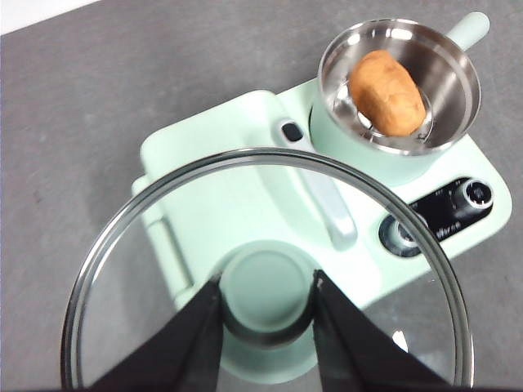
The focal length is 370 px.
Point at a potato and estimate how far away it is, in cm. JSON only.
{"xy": [386, 91], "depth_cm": 35.9}
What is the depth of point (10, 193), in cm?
46.6
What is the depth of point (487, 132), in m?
0.508
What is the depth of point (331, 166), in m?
0.180
